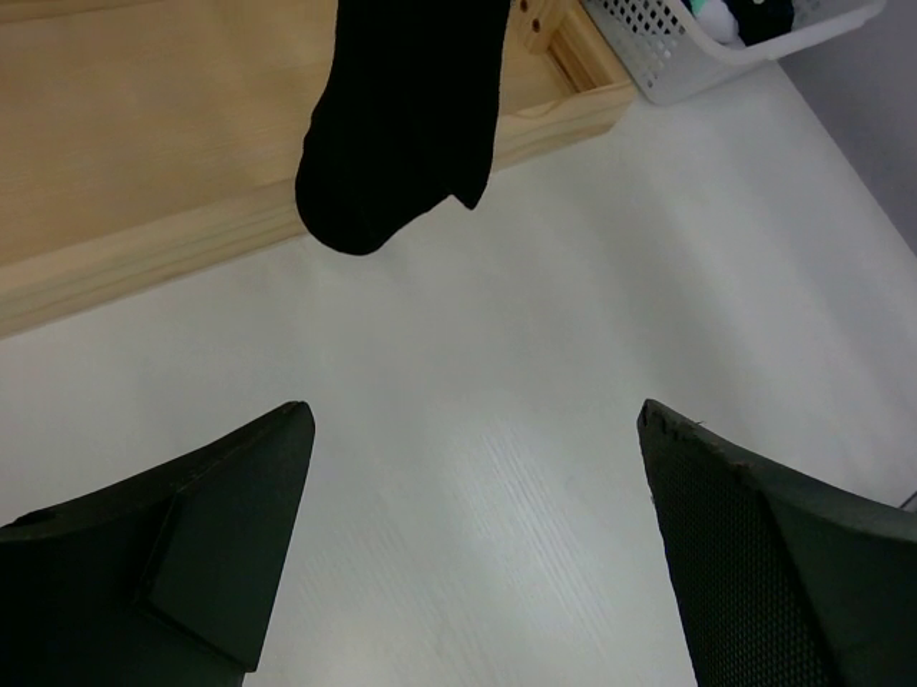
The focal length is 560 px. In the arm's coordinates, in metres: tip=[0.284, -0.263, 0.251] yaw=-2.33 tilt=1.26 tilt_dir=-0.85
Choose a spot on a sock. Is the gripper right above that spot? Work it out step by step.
Sock: at (399, 139)
Where the gripper would land: (372, 502)
Gap right in the image ≈ -0.019 m, ignoring height (the point only appears right of the landing spot because of the viewpoint)
Gap up in the image ≈ 0.127 m
Image right, in the arm's axes = (cos(yaw), sin(yaw)) = (cos(-2.33), sin(-2.33)) = (-0.688, -0.725)
Image up, in the arm's axes = (-sin(yaw), cos(yaw)) = (0.725, -0.688)
Move = gap right · image right + gap up · image up = -0.019 · (-0.688, -0.725) + 0.127 · (0.725, -0.688) = (0.105, -0.074) m
Goal = tip + move = (0.284, -0.263) + (0.105, -0.074) = (0.389, -0.337) m
Length of the move = √(0.105² + (-0.074)²) = 0.128 m
Lined up (within 0.02 m)? 0.128 ≥ 0.02, so no
